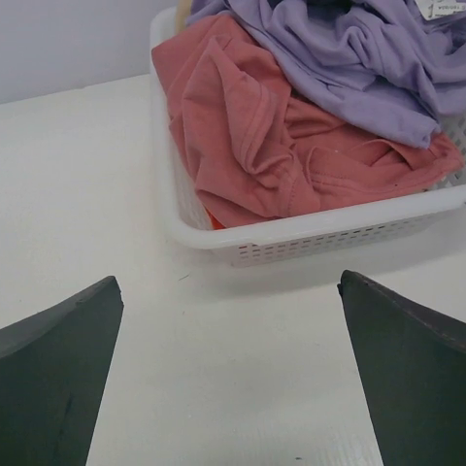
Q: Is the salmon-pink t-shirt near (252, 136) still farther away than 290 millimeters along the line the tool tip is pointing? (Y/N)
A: N
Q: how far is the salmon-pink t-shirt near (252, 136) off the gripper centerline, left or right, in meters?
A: For the salmon-pink t-shirt near (252, 136): 0.013 meters to the right.
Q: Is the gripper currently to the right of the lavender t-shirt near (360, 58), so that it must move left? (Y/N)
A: N
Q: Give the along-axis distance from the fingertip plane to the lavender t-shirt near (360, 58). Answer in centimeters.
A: Close to 20.2 centimeters.
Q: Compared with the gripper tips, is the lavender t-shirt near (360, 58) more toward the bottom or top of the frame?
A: The lavender t-shirt near (360, 58) is closer to the top edge than the gripper tips.
